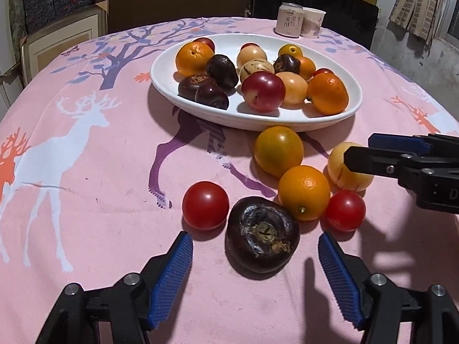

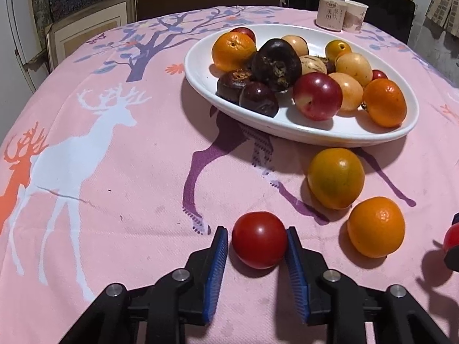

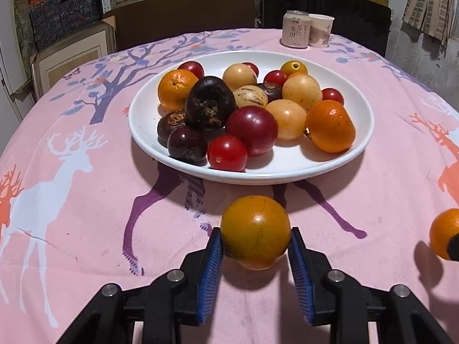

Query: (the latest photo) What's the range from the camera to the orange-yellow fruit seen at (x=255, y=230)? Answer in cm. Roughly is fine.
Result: 10 centimeters from the camera.
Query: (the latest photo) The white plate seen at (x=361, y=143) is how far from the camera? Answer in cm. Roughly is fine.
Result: That's 16 centimeters.
